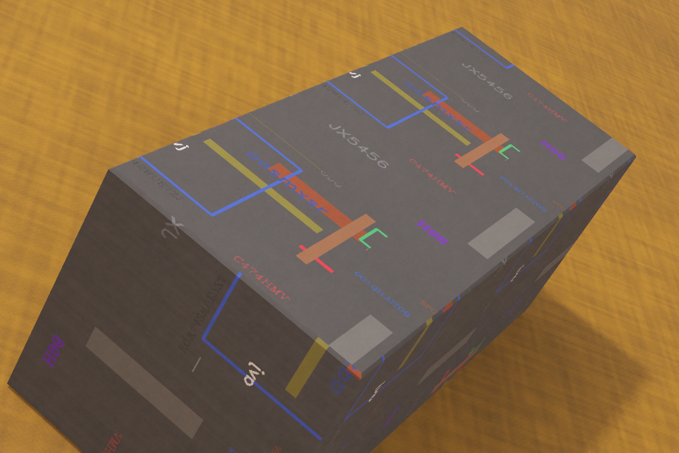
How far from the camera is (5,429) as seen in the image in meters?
0.341

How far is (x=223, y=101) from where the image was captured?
1.696 ft

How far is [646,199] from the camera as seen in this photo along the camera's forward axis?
626mm

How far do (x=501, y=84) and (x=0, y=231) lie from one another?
0.552 ft

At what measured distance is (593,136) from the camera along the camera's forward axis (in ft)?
1.509

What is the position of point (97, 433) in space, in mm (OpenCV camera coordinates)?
(-59, 51, 342)

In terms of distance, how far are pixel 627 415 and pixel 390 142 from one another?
5.93 inches

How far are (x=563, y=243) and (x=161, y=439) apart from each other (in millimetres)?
175

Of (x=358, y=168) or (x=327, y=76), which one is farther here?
(x=327, y=76)

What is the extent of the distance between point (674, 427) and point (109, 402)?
22.9 cm

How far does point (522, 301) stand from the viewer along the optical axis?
471 mm

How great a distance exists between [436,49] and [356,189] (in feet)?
0.361

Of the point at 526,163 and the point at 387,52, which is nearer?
the point at 526,163

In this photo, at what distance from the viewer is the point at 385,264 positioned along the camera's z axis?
33.9 cm

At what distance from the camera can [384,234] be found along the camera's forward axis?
1.146ft

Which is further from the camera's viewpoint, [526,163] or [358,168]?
[526,163]

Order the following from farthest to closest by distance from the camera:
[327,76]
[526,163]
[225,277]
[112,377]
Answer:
[327,76] > [526,163] > [112,377] > [225,277]

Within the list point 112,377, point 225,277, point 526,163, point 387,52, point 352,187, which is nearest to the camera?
point 225,277

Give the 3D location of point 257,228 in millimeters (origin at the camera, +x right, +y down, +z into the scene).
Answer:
(-19, 0, 325)

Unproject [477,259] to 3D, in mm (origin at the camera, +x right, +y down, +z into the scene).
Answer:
(36, 9, 362)

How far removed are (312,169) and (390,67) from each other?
81 mm

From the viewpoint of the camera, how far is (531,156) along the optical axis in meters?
0.426

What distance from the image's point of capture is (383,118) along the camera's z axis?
1.310 feet
